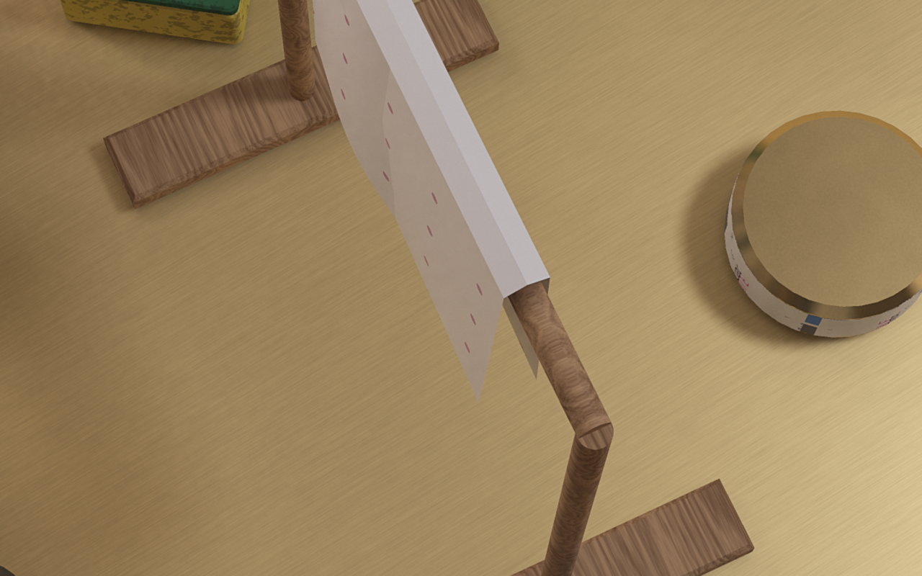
In this image, the depth of the spot at <528, 396> is roughly 112 cm.
In this image, the depth of the can located at <829, 224> is roughly 110 cm.
In this image, the depth of the spot at <587, 350> is roughly 112 cm.
In this image, the depth of the spot at <764, 312> is roughly 112 cm.
In this image, the depth of the spot at <544, 520> is roughly 110 cm.
